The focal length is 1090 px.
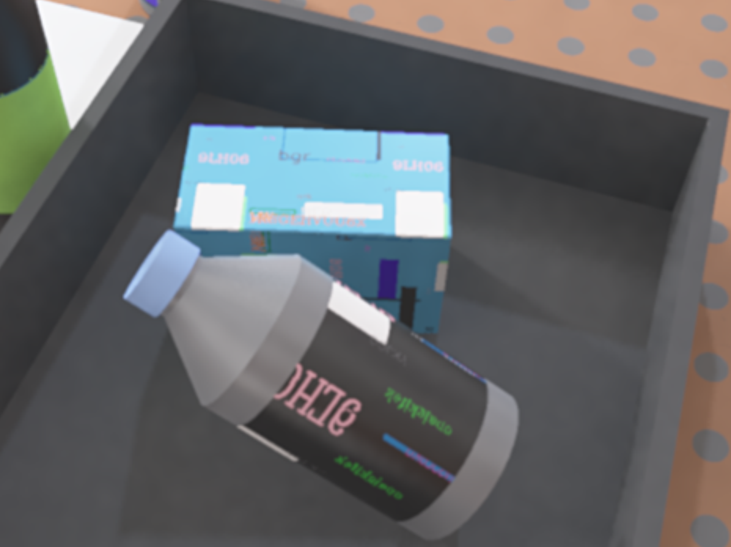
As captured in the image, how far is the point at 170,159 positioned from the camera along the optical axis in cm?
60.8

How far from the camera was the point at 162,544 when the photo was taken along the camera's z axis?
0.472 metres

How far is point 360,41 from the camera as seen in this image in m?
0.571

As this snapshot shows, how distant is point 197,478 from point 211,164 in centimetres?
14.3

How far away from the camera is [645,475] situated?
1.369 ft

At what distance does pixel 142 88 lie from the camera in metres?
0.563

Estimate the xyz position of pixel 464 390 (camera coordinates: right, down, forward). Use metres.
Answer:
(0.038, 0.044, 0.412)

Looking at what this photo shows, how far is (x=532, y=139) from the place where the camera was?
0.586m

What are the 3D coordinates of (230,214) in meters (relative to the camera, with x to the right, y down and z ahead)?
(-0.060, -0.026, 0.485)

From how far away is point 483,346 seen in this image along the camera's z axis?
0.538 meters

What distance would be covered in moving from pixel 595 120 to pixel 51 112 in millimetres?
270

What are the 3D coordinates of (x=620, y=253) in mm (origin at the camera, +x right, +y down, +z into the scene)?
(135, -10, 576)

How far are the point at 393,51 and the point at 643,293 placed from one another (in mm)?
181

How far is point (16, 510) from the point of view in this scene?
1.574ft

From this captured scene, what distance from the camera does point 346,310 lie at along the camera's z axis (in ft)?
1.310
